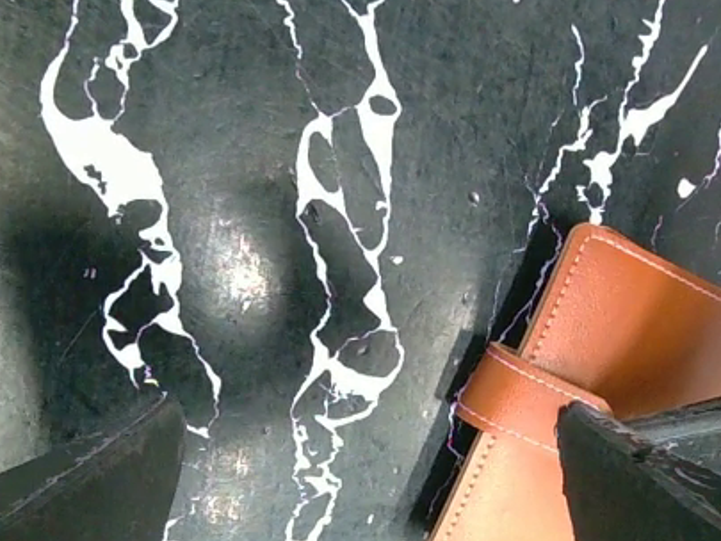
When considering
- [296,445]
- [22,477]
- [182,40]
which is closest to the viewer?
[22,477]

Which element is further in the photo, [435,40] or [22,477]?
[435,40]

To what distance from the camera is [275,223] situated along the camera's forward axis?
16.5 centimetres

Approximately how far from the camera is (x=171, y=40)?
0.497 ft

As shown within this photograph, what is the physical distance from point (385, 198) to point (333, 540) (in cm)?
9.3

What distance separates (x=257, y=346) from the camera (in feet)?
0.554

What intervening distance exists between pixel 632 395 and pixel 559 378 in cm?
2.6

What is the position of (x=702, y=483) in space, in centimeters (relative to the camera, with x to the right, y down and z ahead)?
(4.8, 3.0, 9.3)

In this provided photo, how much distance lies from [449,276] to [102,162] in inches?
3.47

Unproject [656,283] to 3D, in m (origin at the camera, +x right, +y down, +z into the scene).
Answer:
(0.080, 0.004, 0.185)

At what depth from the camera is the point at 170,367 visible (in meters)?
0.163

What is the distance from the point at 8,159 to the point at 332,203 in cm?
7.0

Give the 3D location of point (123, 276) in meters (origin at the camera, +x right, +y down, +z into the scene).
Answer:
(-0.053, 0.002, 0.156)

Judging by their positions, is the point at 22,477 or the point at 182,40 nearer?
the point at 22,477

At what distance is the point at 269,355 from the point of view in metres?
0.170

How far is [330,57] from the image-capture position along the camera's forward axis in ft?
0.535

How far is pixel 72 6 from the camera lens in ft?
0.474

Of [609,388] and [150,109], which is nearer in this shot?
[150,109]

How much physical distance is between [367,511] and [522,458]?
1.76 inches

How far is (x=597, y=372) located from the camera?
18.4cm

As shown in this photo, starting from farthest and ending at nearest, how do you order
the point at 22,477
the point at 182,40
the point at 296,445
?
the point at 296,445, the point at 182,40, the point at 22,477

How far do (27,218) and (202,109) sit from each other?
4.3 cm

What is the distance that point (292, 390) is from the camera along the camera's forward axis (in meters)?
0.174
